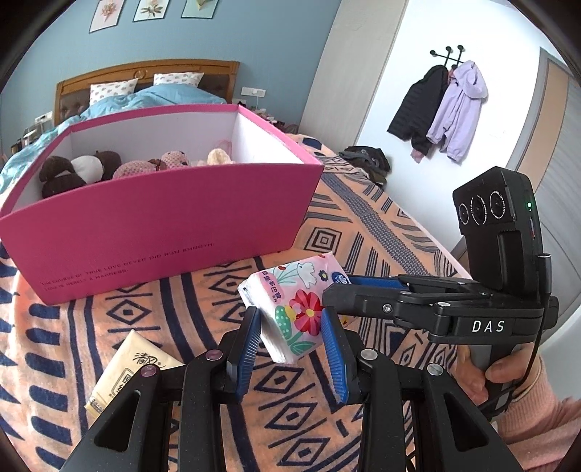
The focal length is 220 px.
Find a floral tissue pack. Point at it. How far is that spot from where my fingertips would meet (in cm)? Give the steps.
Where the fingertips would meet: pixel (291, 314), depth ≈ 13.1 cm
Floral tissue pack: pixel (287, 292), depth ≈ 12.1 cm
Forward = object depth - fingertip depth = 12.1 - 13.1 = -1.0 cm
Right of the fingertips ≈ -0.2 cm
Down from the fingertips ≈ -1.5 cm
Total distance = √(forward² + right² + down²) = √((-1.0)² + (-0.2)² + (-1.5)²) = 1.8 cm
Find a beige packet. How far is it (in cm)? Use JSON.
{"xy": [136, 351], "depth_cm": 11.2}
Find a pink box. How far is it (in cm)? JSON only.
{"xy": [116, 228], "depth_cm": 12.0}
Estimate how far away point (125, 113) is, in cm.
20.6
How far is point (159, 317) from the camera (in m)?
0.157
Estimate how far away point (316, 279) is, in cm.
13.6
